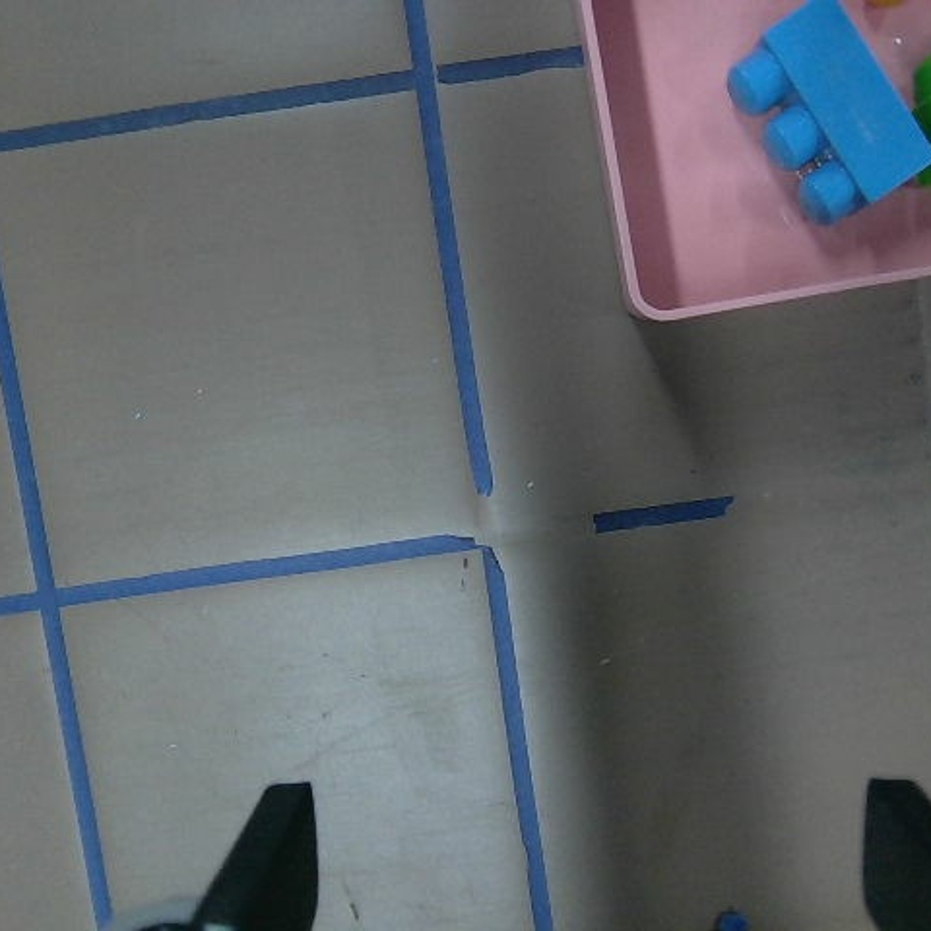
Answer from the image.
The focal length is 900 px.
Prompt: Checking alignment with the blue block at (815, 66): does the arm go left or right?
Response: Right

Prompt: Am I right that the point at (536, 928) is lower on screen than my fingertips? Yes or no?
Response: Yes

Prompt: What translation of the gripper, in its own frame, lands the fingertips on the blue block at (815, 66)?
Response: Right: 12.2 cm, up: 21.6 cm and forward: 29.1 cm

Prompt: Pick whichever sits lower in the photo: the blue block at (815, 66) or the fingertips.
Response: The fingertips

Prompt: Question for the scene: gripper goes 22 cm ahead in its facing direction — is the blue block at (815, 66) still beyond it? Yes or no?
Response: Yes

